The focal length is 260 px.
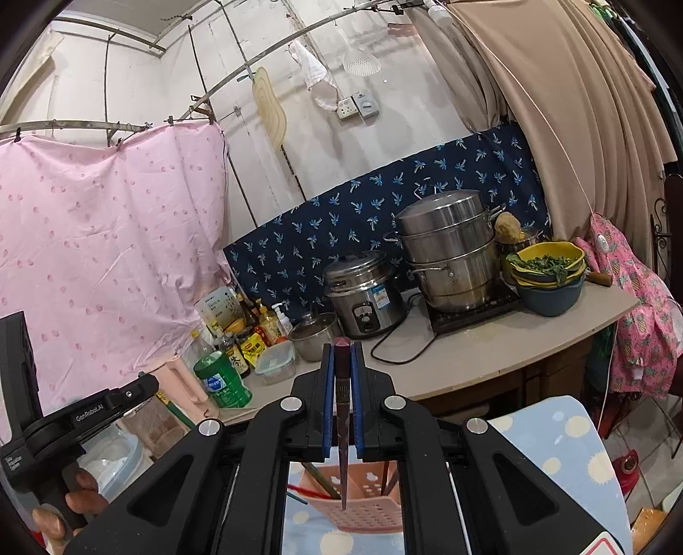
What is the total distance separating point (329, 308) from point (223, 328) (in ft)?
1.629

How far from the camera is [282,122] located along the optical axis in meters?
0.789

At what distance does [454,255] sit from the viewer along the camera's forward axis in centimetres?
64.6

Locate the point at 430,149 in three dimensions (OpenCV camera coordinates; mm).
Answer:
(335, -527, 880)

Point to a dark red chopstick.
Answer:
[342, 427]

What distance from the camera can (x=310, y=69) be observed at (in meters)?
0.720

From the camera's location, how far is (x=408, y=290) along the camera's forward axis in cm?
112.5

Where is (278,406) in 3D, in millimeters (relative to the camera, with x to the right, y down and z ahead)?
(-20, 37, 74)

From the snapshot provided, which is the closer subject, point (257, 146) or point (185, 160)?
point (185, 160)

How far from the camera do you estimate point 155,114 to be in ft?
3.157

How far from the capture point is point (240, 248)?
1180 millimetres

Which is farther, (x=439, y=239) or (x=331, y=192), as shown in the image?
(x=331, y=192)

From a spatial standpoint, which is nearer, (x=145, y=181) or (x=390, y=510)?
(x=390, y=510)

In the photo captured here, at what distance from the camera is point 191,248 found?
3.204 feet

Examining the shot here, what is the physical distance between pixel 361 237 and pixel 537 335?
74.5cm

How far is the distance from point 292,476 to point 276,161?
1216mm

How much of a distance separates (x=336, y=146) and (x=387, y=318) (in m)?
0.769

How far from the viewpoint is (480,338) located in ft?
2.080
